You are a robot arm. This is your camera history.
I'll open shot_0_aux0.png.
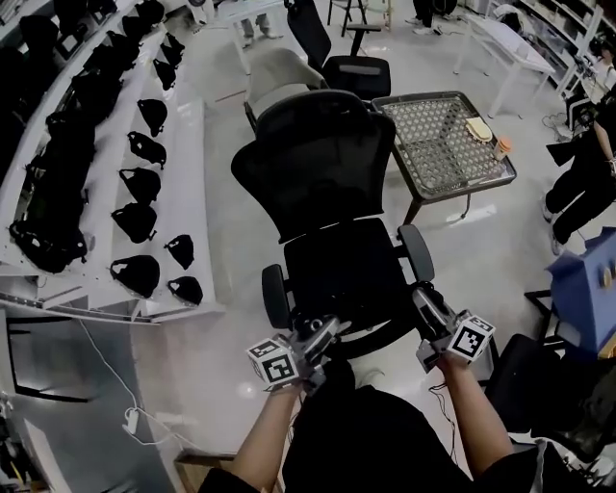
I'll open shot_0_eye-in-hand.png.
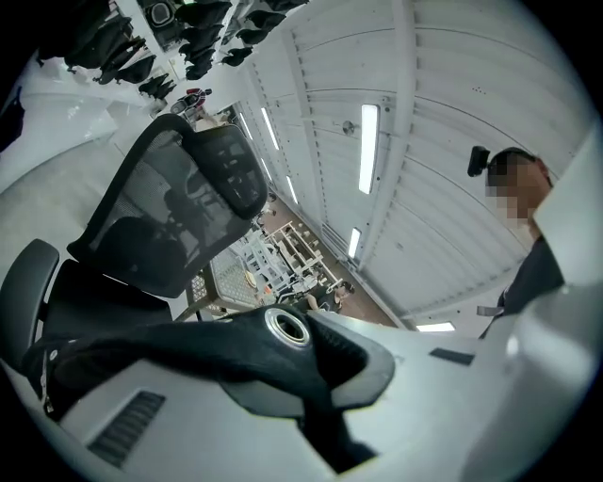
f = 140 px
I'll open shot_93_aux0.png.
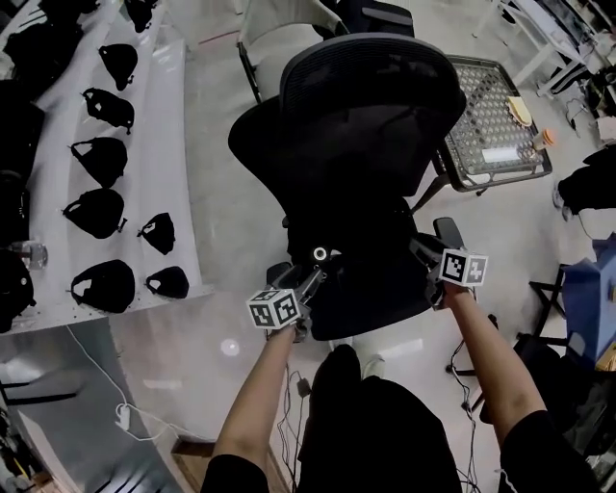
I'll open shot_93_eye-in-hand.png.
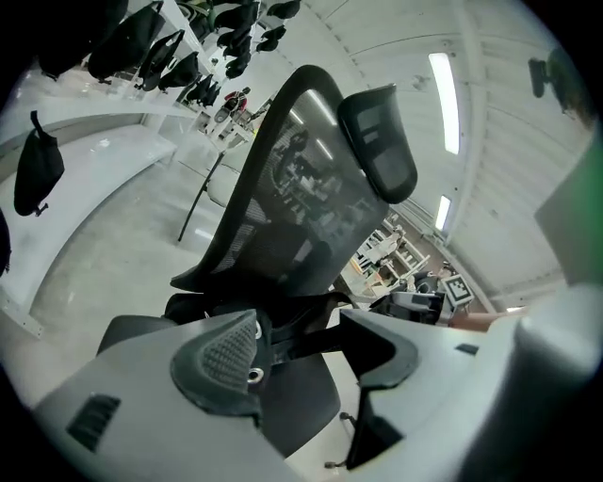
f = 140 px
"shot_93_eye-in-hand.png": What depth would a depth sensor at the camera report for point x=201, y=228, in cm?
Point x=201, y=228 sits 106 centimetres from the camera.
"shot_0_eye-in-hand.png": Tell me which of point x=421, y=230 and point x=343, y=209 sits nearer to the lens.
When point x=421, y=230 and point x=343, y=209 are compared by distance to the camera, the closer is point x=421, y=230.
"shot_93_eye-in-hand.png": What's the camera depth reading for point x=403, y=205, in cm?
The distance between the camera and point x=403, y=205 comes out to 395 centimetres.
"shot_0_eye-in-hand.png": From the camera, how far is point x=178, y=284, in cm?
From the lens, point x=178, y=284 is about 48 centimetres away.
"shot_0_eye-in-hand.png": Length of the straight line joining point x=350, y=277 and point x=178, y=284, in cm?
From point x=350, y=277 to point x=178, y=284 it is 481 centimetres.
